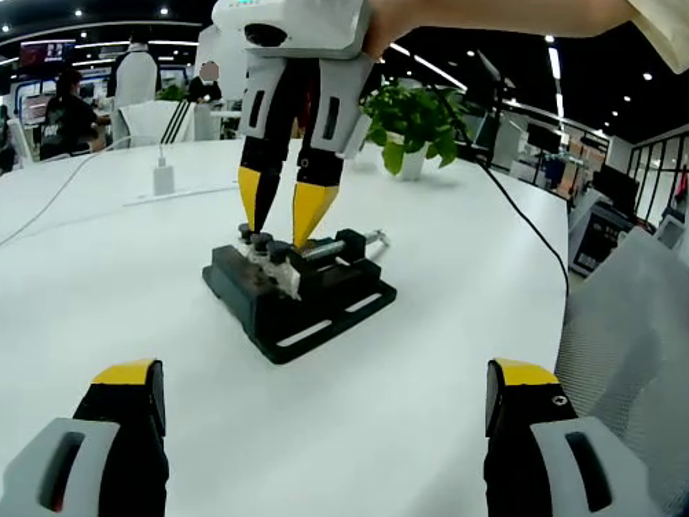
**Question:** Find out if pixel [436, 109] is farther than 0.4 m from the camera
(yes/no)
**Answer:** Yes

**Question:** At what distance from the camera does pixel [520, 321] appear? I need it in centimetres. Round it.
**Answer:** 29 cm

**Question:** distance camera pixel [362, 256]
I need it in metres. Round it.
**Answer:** 0.30 m

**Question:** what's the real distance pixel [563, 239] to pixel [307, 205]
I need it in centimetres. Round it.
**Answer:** 76 cm

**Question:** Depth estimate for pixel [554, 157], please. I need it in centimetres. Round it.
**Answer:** 391 cm

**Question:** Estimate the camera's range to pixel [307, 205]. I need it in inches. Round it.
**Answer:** 7 in

